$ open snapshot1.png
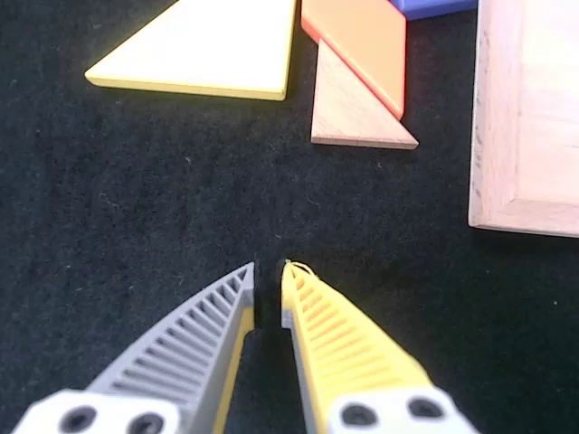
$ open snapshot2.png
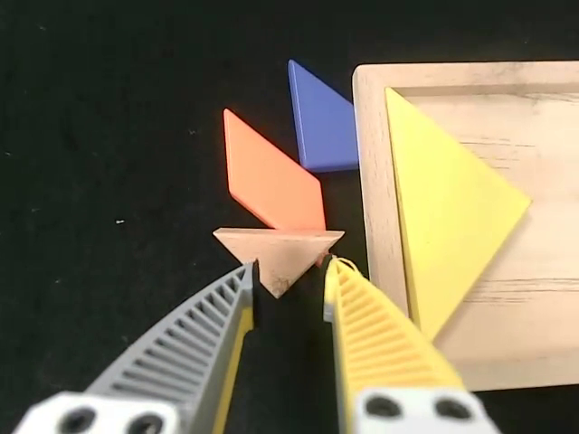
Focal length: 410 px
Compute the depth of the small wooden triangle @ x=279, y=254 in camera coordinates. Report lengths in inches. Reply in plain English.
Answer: About 5.8 in from the camera.
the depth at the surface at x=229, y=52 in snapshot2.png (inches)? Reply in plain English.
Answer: Around 7.0 in.
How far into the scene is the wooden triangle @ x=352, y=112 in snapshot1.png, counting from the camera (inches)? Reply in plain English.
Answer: It's about 5.4 in away.
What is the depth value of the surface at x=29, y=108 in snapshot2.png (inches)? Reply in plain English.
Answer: Somewhere near 6.8 in.
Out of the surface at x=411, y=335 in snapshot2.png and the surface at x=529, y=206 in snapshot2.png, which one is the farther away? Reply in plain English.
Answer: The surface at x=529, y=206 in snapshot2.png is further.
